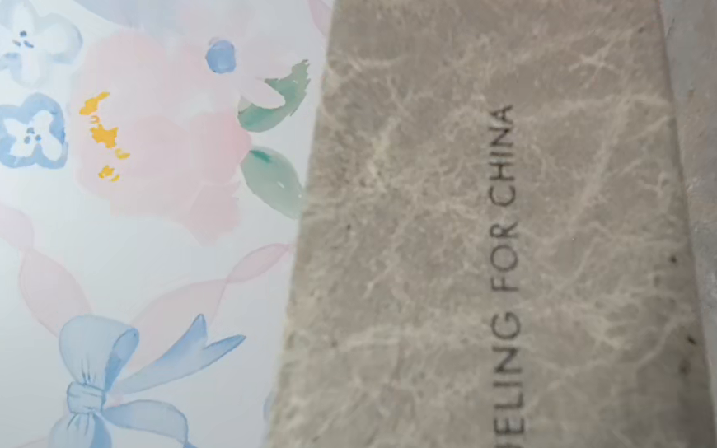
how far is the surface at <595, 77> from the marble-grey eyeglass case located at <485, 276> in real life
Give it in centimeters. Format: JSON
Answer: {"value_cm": 4.1}
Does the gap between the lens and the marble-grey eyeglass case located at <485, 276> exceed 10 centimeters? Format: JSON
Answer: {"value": false}
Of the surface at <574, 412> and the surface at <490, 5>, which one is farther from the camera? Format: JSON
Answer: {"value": "surface at <490, 5>"}
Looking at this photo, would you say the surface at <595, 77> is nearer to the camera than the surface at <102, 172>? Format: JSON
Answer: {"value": true}
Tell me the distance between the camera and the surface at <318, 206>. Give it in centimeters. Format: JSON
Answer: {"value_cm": 9.4}
